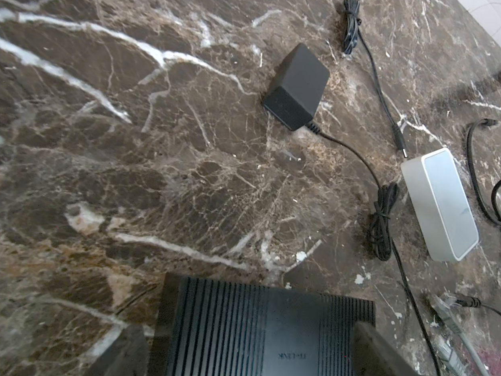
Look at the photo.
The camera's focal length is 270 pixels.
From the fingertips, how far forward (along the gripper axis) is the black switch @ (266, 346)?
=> 1.1 in.
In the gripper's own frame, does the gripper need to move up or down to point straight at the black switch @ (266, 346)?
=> Down.
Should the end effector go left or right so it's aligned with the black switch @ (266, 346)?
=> Right.
